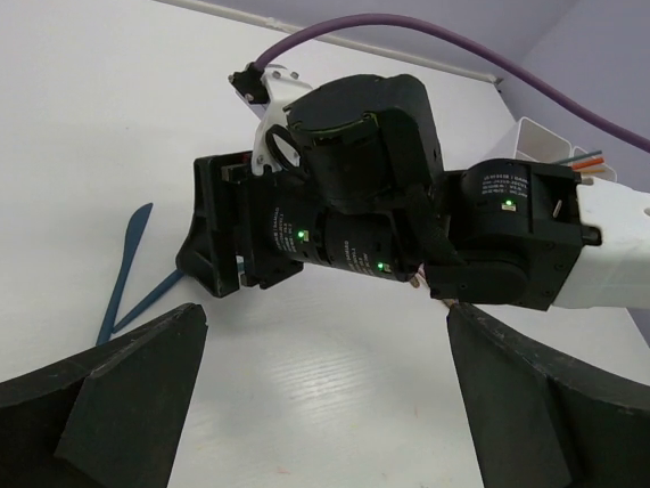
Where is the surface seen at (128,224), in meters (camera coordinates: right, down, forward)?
(-0.175, -0.017, 0.404)

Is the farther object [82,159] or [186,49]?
[186,49]

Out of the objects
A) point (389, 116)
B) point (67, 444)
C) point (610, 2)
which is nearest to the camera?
point (67, 444)

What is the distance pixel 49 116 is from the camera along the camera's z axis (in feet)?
1.396

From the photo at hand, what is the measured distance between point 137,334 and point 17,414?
0.047 metres

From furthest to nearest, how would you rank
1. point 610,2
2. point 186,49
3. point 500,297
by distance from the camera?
point 610,2, point 186,49, point 500,297

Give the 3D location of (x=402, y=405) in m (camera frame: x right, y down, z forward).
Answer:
(0.077, 0.160, 0.432)

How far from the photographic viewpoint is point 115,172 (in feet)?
1.395

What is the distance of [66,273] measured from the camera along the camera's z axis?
0.360m

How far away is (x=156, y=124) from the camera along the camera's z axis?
476 mm

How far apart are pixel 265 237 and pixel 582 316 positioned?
1.822 ft

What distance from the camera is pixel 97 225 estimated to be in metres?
0.391

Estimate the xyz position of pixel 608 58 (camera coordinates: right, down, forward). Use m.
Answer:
(0.513, -0.334, 0.789)

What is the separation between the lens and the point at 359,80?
0.235 meters

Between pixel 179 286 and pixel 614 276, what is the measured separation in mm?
328

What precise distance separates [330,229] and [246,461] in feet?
0.663

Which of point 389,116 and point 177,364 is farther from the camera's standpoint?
point 389,116

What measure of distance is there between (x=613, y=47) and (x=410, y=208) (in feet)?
2.612

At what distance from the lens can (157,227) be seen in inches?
16.38

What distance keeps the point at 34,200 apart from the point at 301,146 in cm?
27.7

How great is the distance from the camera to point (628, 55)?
76.0 cm

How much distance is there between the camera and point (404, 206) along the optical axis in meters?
0.236

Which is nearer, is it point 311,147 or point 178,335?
point 178,335
